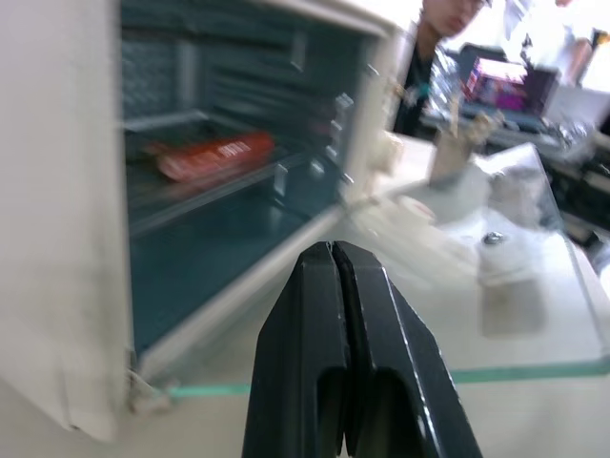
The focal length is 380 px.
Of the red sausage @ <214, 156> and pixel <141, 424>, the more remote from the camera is the red sausage @ <214, 156>.
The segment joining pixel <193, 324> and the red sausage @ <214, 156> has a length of 20.9 cm.
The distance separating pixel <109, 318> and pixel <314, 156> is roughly 29.8 cm.
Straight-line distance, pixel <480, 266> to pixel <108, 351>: 33.6 cm.
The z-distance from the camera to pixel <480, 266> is 36.8 cm.
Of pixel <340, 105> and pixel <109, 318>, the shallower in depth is pixel <109, 318>.
